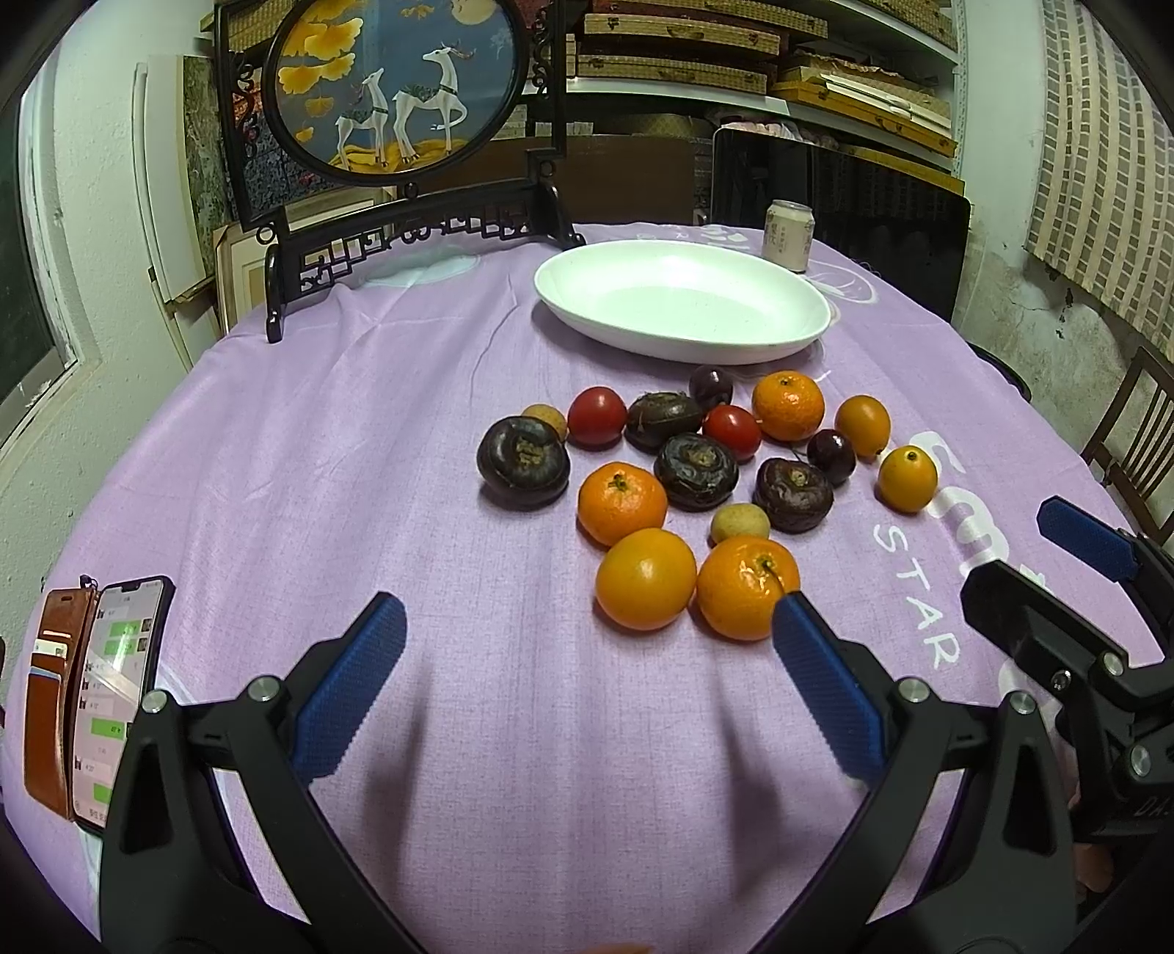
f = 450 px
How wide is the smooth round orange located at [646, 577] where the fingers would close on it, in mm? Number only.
39
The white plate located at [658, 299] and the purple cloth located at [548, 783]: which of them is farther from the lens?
white plate
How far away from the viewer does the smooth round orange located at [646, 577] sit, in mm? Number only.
152
